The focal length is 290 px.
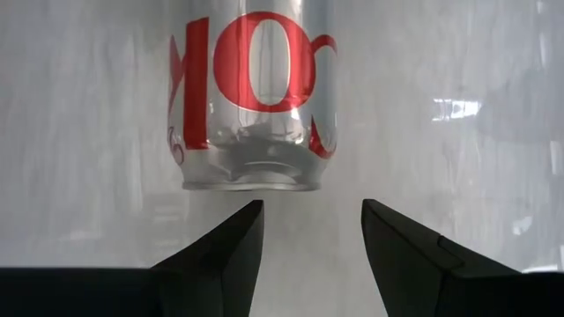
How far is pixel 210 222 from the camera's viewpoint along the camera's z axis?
0.145m

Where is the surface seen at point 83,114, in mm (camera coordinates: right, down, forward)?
(-97, -22, 136)

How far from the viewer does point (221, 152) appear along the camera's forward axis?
0.088 meters

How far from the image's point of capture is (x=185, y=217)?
0.468 feet

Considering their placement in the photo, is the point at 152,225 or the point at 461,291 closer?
the point at 461,291

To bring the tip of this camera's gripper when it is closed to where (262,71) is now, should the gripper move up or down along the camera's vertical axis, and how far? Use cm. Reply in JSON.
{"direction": "up", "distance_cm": 4.6}

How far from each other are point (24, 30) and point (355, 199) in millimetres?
184

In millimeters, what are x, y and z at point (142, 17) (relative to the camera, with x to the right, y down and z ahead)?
(-72, -73, 142)

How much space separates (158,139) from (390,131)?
127 mm

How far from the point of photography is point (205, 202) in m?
0.145

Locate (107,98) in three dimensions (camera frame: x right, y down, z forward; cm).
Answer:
(-8.7, -3.1, 13.8)

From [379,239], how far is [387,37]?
130 mm

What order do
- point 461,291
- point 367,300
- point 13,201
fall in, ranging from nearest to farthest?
point 461,291 < point 13,201 < point 367,300

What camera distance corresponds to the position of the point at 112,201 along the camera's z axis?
0.448 ft

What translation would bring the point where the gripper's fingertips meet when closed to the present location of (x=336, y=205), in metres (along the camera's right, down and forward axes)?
(0.018, 0.005, 0.048)

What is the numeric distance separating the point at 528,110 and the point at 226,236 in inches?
8.37

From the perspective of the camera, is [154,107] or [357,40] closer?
[154,107]

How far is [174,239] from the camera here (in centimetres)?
14.1

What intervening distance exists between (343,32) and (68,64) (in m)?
0.143

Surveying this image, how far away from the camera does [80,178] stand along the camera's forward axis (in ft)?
0.441

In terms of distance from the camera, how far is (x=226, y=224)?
0.265 feet

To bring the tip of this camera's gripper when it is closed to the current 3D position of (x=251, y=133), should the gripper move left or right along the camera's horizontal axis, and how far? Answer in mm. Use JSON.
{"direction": "left", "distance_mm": 20}

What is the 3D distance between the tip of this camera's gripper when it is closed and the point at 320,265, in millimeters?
59

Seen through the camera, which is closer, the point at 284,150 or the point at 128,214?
the point at 284,150

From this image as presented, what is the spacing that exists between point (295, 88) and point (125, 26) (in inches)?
4.25

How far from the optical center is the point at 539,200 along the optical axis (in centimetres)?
18.3

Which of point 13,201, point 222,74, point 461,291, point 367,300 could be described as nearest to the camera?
point 461,291
